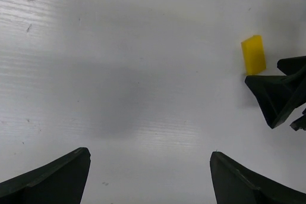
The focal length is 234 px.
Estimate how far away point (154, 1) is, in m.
0.258
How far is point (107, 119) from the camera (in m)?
0.294
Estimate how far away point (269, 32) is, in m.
0.325
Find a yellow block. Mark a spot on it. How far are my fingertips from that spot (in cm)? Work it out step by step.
Where the fingertips would meet: pixel (148, 154), depth ≈ 14.9 cm
Yellow block: pixel (252, 55), depth ≈ 31.7 cm
Ahead = object depth - fingertip depth = 31.7 - 14.9 = 16.8 cm
Right of the fingertips ≈ 13.6 cm
Down from the fingertips ≈ -11.7 cm
Straight-line distance = √(ahead² + right² + down²) = √(16.8² + 13.6² + (-11.7)²) = 24.6 cm
